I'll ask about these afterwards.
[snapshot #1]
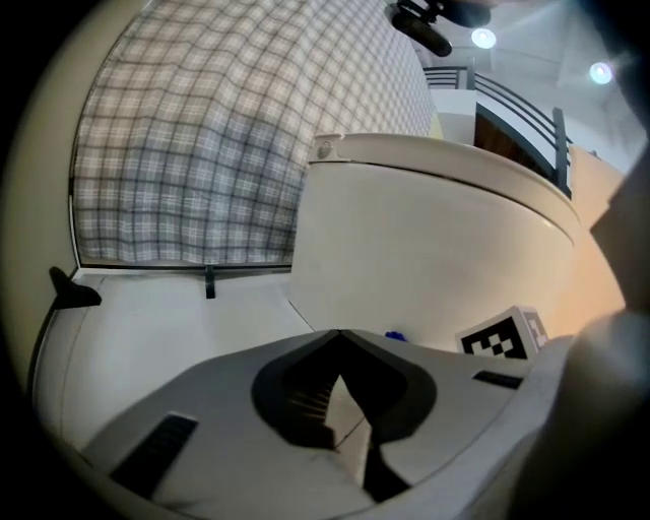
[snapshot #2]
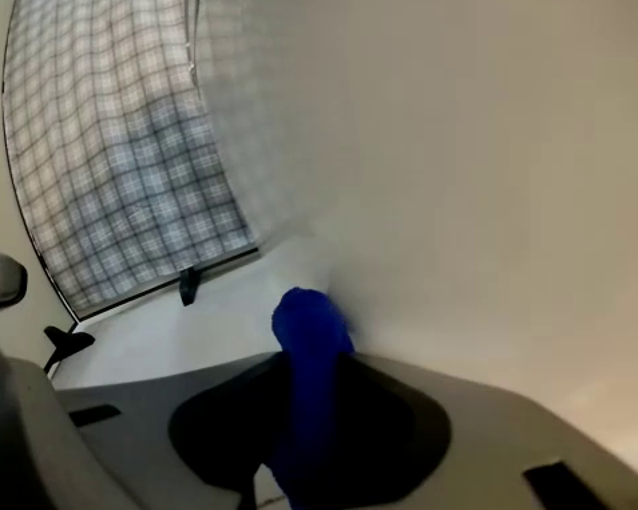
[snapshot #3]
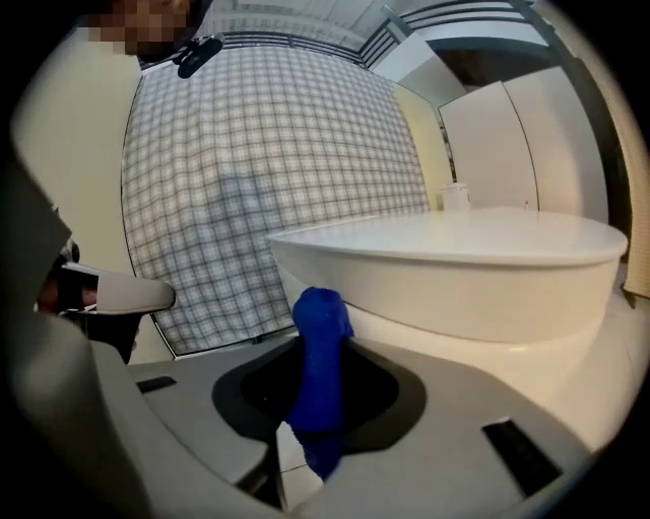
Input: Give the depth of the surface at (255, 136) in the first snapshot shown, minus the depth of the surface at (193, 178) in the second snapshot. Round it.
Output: -4 inches
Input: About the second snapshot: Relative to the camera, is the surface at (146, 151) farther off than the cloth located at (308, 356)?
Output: Yes
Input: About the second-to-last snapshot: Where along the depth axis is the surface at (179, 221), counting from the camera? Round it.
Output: 18 inches
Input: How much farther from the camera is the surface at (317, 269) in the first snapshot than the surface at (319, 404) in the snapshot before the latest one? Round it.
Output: 11 inches
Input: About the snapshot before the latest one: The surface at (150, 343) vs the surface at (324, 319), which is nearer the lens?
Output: The surface at (324, 319)
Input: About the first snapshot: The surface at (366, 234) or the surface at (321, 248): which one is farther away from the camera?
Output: The surface at (321, 248)
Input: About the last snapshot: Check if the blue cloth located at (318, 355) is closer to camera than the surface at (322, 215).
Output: Yes
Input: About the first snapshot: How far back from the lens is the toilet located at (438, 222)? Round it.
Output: 7 inches
